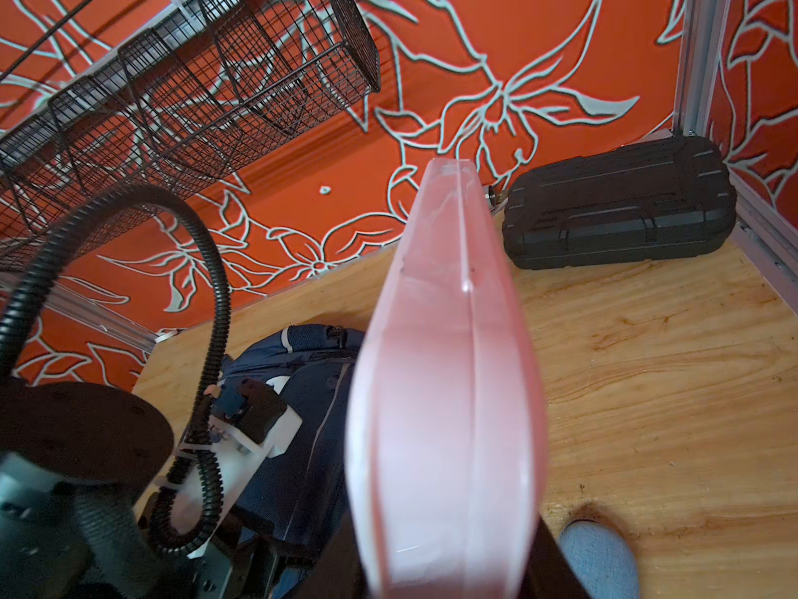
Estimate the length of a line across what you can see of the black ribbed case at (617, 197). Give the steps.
True size ≈ 14.1 cm
Edge pixels: (614, 149), (623, 262)
Size in the image = √((623 − 614)² + (262 − 149)²) = 113 px
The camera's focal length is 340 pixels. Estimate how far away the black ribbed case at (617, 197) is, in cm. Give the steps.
Distance = focal length × true size / size in the image = 340 × 14.1 / 113 = 42.4 cm
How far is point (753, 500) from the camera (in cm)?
26.6
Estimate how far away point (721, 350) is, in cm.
33.0
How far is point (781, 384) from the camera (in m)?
0.298
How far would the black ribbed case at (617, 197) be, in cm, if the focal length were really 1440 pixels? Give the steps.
Distance = focal length × true size / size in the image = 1440 × 14.1 / 113 = 179.7 cm
